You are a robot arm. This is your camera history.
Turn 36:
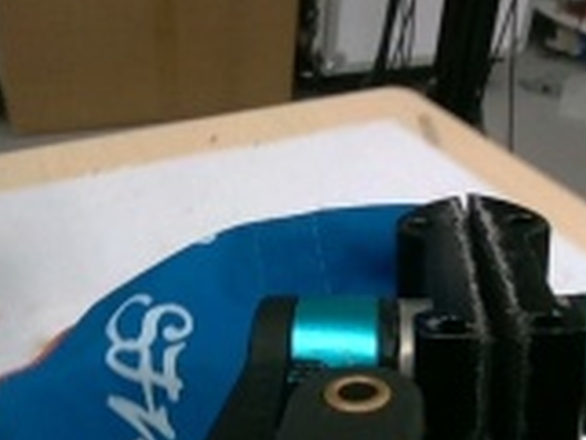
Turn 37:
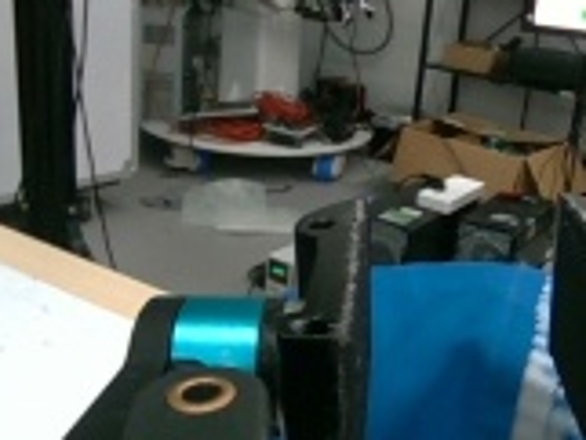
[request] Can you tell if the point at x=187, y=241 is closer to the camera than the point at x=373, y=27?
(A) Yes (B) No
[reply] A
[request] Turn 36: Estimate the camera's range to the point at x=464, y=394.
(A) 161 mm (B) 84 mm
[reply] B
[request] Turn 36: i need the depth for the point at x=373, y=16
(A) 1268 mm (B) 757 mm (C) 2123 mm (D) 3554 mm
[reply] C
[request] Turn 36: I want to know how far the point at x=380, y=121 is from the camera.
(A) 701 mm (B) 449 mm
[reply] A
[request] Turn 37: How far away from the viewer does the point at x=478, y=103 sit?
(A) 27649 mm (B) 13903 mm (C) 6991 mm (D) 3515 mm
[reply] D
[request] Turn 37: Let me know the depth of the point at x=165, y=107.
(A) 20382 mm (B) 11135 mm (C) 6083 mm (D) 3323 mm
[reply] D
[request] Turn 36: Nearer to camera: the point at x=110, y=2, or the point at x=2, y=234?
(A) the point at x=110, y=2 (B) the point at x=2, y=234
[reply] B
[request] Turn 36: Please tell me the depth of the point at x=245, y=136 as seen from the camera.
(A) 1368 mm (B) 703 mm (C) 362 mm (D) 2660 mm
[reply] B
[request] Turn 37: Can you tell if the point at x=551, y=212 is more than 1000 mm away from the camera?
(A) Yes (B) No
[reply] A
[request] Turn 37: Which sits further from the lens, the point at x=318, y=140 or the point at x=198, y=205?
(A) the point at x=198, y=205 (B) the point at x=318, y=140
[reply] B
